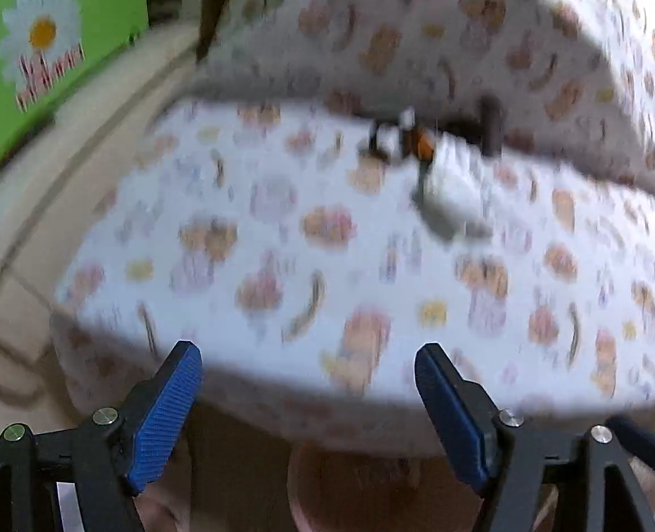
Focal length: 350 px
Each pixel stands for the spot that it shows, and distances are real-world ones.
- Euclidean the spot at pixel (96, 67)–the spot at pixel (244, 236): 31.4 centimetres
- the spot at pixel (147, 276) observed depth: 18.2 centimetres
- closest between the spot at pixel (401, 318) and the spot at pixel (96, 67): The spot at pixel (401, 318)
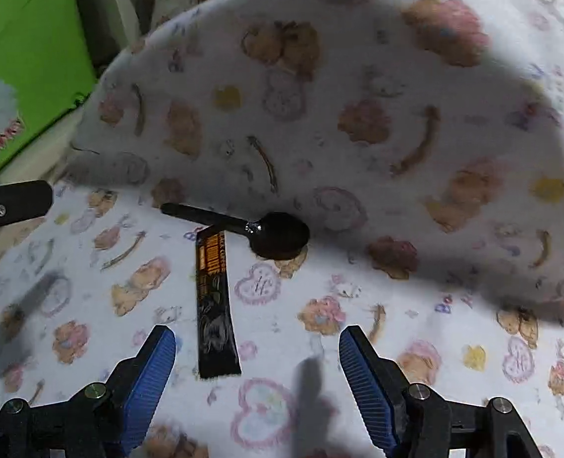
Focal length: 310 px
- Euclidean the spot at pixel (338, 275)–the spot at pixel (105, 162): 21.7 centimetres
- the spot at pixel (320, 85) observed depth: 12.7 centimetres
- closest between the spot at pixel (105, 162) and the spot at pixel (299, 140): The spot at pixel (299, 140)
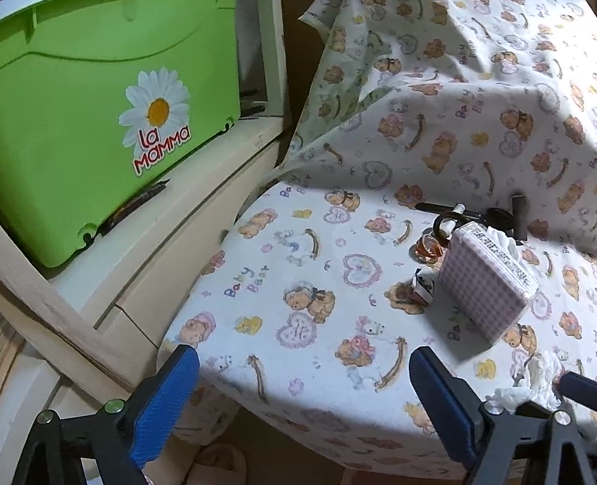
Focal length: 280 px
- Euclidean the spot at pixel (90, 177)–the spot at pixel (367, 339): 28.7 centimetres
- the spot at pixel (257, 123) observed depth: 45.6 centimetres
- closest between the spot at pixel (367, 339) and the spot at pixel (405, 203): The spot at pixel (367, 339)
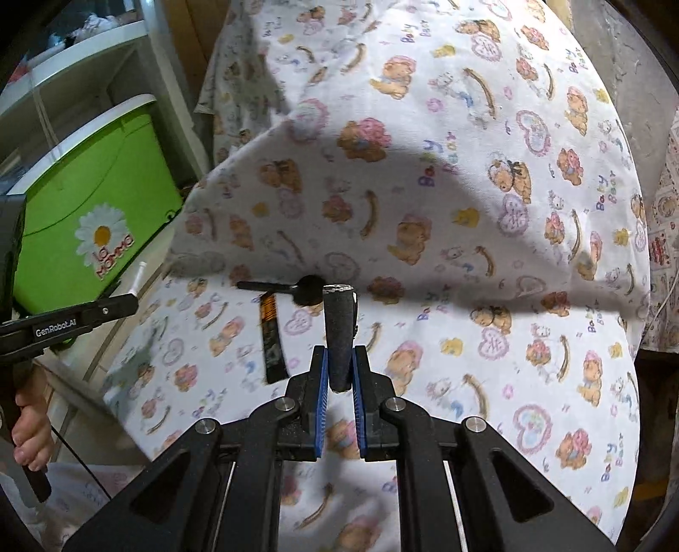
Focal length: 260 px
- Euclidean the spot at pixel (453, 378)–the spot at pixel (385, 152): 15.9 centimetres
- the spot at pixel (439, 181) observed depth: 14.2 centimetres
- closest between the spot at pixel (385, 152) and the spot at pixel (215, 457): The spot at pixel (215, 457)
